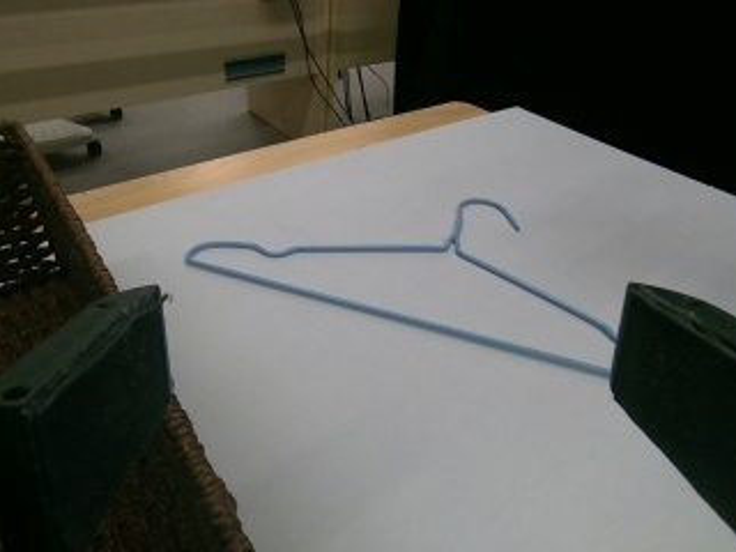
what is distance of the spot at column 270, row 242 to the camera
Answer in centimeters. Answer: 42
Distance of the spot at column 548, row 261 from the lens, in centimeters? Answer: 43
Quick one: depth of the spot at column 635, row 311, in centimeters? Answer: 9
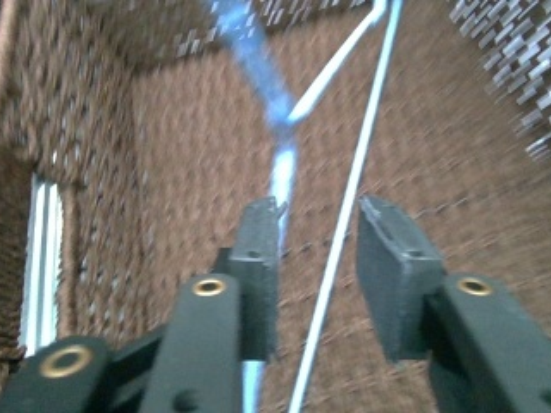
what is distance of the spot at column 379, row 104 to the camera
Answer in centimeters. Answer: 26
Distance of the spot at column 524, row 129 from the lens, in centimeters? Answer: 23
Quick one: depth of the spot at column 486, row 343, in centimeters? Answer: 5
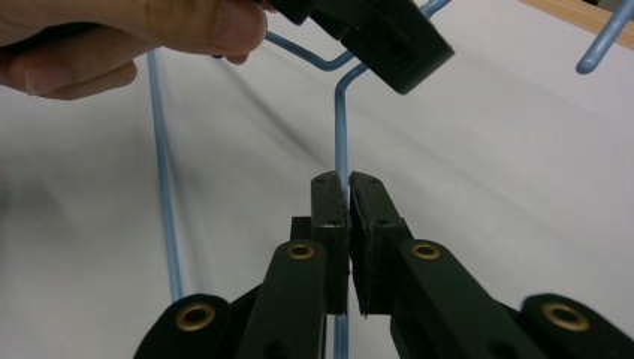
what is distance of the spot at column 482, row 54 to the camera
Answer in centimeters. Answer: 24
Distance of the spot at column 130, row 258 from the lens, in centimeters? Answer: 15
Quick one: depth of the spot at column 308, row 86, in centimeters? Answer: 21
